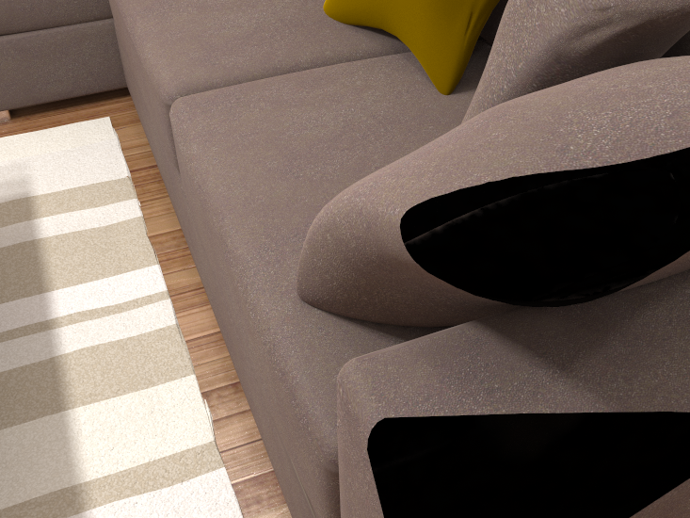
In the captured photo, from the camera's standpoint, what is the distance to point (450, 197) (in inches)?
54.1

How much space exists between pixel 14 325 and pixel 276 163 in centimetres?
89

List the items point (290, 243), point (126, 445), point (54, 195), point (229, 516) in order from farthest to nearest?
1. point (54, 195)
2. point (126, 445)
3. point (229, 516)
4. point (290, 243)

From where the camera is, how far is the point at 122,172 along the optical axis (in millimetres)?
2549

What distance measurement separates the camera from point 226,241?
57.1 inches

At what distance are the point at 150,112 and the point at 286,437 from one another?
1.13 m

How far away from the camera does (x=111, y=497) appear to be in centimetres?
168

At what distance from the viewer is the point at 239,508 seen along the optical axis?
1656 millimetres

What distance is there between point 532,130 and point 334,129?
0.75m

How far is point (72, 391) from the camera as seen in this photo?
1892mm

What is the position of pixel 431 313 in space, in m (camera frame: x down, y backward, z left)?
(0.07, -1.12, -0.12)

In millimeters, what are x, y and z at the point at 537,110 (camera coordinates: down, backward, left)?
(-177, -987, -229)

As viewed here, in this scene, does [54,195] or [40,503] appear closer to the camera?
[40,503]

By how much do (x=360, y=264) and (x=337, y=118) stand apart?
2.25 feet

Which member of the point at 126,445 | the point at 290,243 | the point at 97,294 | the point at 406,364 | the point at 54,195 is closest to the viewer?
the point at 406,364

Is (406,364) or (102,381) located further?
(102,381)

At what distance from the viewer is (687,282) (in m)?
1.01

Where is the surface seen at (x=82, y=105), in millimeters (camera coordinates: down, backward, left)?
(-523, -2860, 897)

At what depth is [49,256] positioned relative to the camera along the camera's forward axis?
225 cm

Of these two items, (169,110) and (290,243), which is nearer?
(290,243)

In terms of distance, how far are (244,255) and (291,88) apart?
0.54m

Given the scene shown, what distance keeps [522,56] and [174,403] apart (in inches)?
42.3

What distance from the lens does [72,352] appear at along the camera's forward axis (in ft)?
6.48
